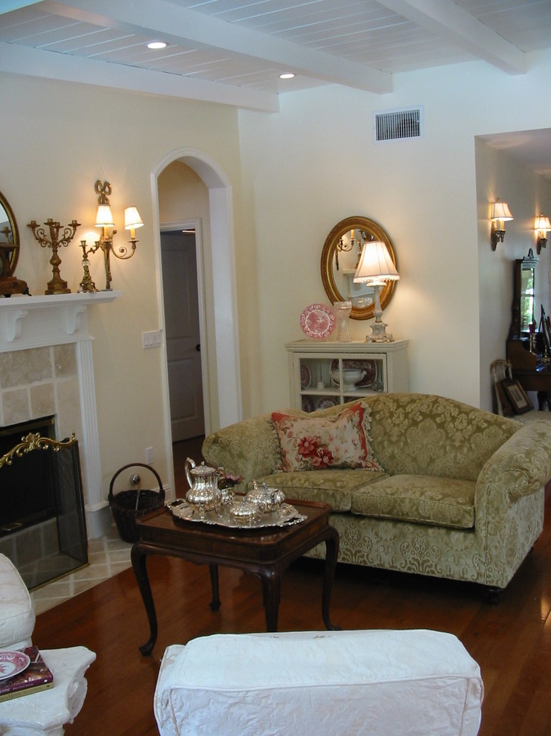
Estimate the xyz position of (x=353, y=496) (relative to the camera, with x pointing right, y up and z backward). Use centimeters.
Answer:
(38, -63, -376)

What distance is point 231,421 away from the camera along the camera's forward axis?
232 inches

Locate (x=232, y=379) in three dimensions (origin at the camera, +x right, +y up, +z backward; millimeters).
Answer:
(-330, -87, -5871)

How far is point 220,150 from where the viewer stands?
565 centimetres

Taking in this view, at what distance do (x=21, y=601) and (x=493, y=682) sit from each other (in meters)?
1.69

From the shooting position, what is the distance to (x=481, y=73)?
4.96 meters

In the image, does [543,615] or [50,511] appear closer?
[543,615]

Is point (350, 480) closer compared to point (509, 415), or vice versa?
point (350, 480)

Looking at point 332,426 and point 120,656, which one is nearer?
point 120,656

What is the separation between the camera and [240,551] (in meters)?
2.91

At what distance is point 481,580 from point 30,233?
2.91m

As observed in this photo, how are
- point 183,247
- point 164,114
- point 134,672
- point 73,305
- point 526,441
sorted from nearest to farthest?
point 134,672 → point 526,441 → point 73,305 → point 164,114 → point 183,247

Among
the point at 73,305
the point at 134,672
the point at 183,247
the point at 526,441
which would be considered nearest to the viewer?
the point at 134,672

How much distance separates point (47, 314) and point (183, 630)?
1.91 meters

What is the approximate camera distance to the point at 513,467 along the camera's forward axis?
338 cm

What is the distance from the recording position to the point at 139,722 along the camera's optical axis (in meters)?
2.69

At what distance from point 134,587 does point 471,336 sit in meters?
2.74

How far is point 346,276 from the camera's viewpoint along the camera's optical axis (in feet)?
18.5

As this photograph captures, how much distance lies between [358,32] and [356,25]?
137mm

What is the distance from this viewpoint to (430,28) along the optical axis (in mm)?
3754

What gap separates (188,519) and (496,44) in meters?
3.15

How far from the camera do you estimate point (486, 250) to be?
5.40m

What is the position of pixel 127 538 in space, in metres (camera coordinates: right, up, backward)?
(-0.88, -1.01, -4.58)
